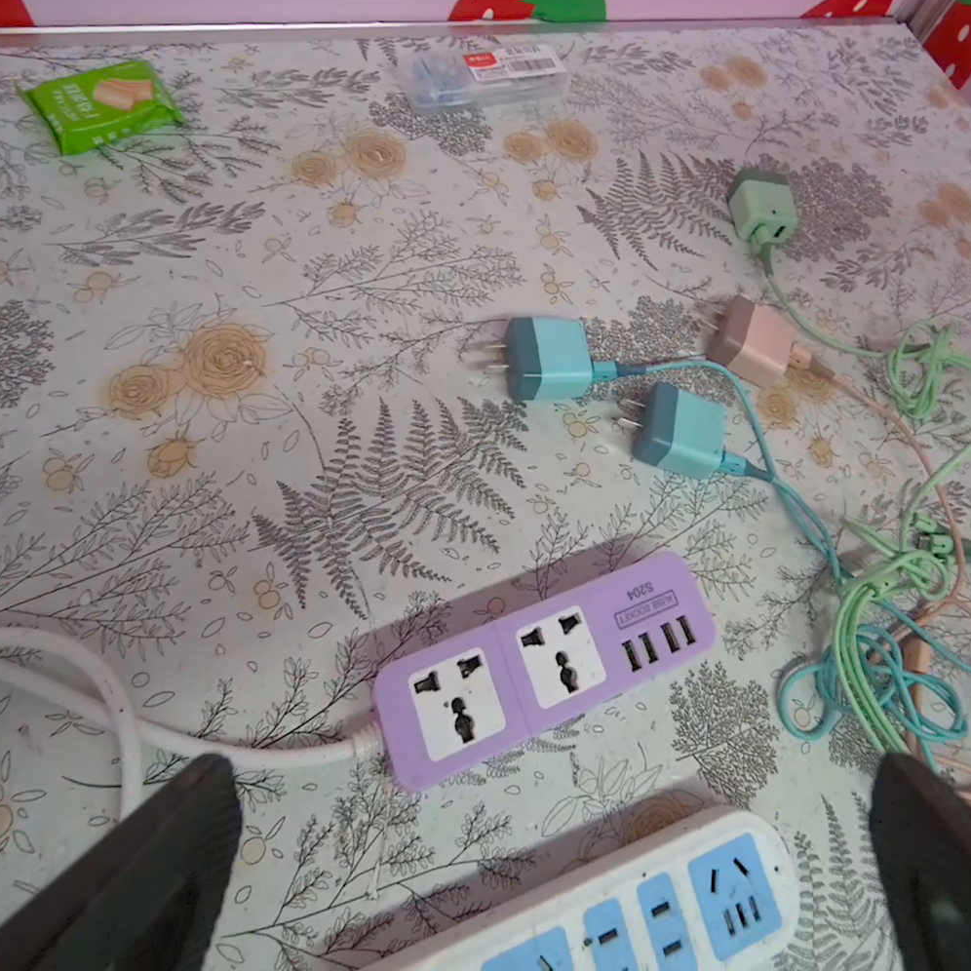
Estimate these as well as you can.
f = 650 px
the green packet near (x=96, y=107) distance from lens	38 cm.
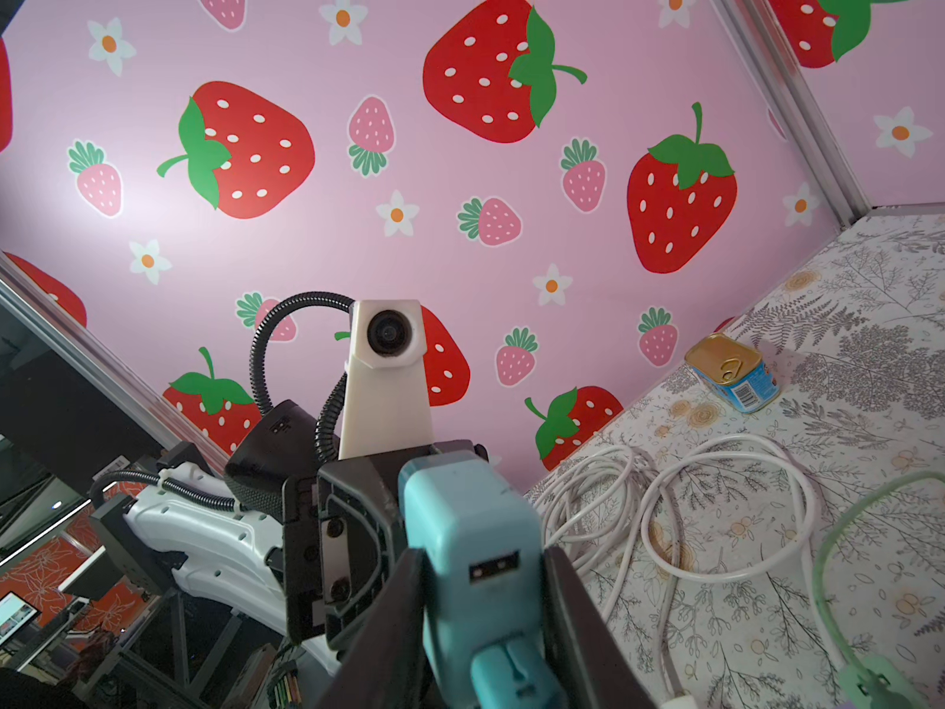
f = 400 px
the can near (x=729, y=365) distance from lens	45 cm.
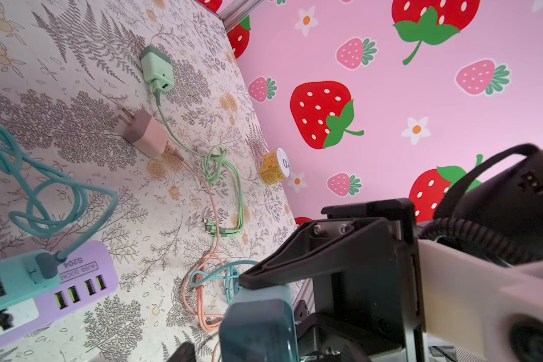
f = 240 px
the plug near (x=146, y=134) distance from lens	31 cm.
